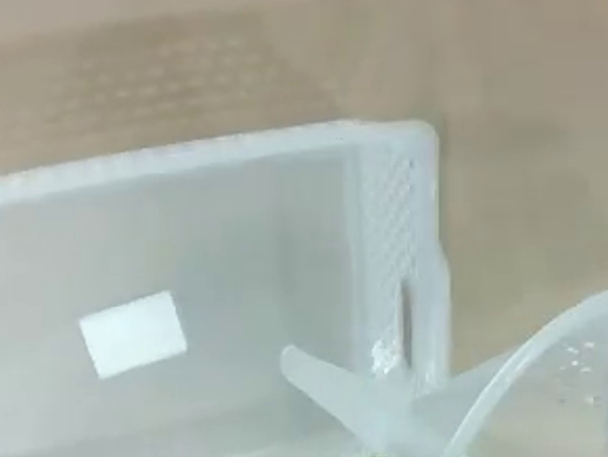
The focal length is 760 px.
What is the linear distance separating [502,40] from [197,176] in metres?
0.18

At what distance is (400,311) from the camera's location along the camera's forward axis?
424 mm

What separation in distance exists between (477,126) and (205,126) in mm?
150

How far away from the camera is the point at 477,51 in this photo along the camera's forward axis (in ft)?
1.31

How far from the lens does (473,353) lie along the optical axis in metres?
0.46

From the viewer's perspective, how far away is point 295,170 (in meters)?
0.39

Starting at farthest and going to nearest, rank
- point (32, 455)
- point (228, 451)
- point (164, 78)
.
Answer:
point (228, 451) → point (32, 455) → point (164, 78)

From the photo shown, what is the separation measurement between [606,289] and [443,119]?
17.1 cm

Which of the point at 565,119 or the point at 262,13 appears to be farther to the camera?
the point at 565,119

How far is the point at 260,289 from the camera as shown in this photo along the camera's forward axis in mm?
405

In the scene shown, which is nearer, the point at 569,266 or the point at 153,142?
the point at 153,142

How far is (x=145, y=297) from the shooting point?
38.8 cm

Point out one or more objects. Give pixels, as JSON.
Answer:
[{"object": "clear funnel", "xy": [606, 435]}]

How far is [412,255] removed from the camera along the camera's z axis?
357mm

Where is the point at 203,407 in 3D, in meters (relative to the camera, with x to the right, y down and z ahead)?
(-0.058, 0.100, 0.415)

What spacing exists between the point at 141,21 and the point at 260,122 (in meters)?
0.08

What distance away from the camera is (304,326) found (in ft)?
1.37

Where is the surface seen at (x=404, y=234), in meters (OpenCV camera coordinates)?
(0.048, 0.003, 0.362)
